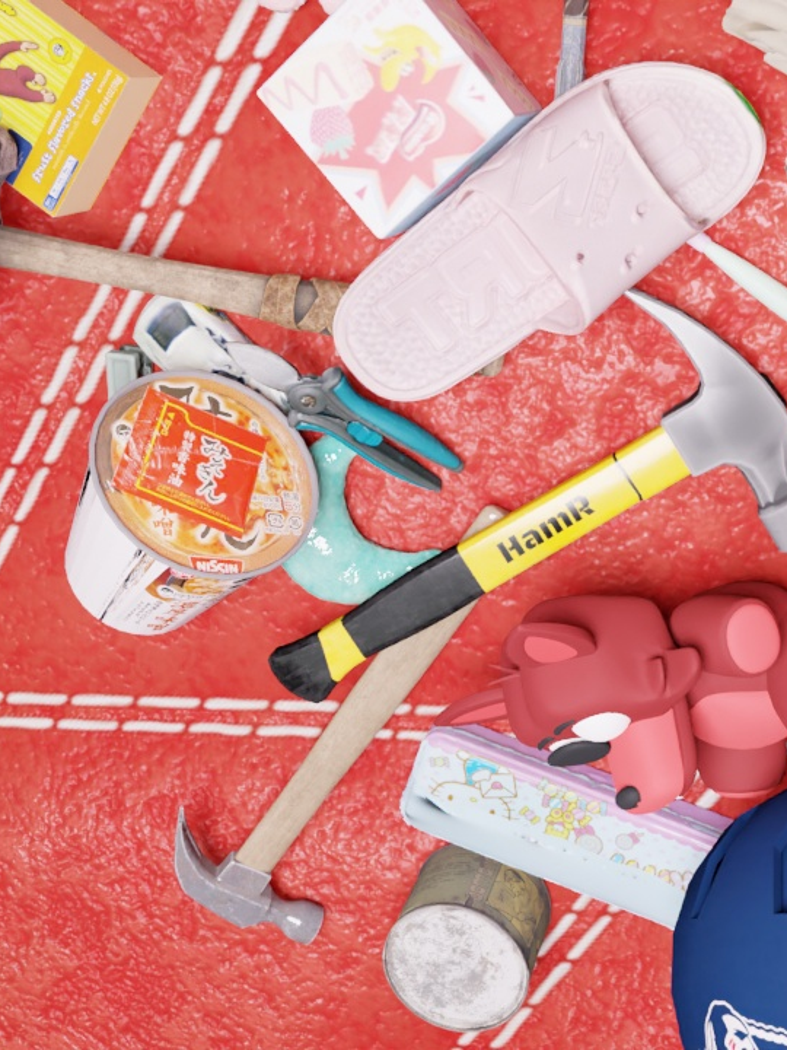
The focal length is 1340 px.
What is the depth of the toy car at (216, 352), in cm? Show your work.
Edge pixels: (136, 322), (300, 376)
Physical size parallel to the image plane ~ 9.8 cm
Size in pixels = sqrt((300 - 136)**2 + (376 - 322)**2) = 173 px
Depth = focal length * physical size / size in pixels = 1340 * 9.8 / 173 = 75.9 cm
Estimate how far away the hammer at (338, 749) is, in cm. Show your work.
Edge pixels: (462, 608), (302, 942)
Physical size parallel to the image plane ~ 22.4 cm
Size in pixels = sqrt((462 - 302)**2 + (942 - 608)**2) = 370 px
Depth = focal length * physical size / size in pixels = 1340 * 22.4 / 370 = 81.1 cm
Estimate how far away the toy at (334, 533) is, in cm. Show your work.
Edge pixels: (309, 445), (415, 567)
Physical size parallel to the image plane ~ 9.4 cm
Size in pixels = sqrt((415 - 309)**2 + (567 - 445)**2) = 162 px
Depth = focal length * physical size / size in pixels = 1340 * 9.4 / 162 = 77.8 cm
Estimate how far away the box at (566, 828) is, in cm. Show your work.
Edge pixels: (413, 763), (695, 872)
Physical size parallel to the image plane ~ 18.3 cm
Size in pixels = sqrt((695 - 413)**2 + (872 - 763)**2) = 302 px
Depth = focal length * physical size / size in pixels = 1340 * 18.3 / 302 = 81.2 cm
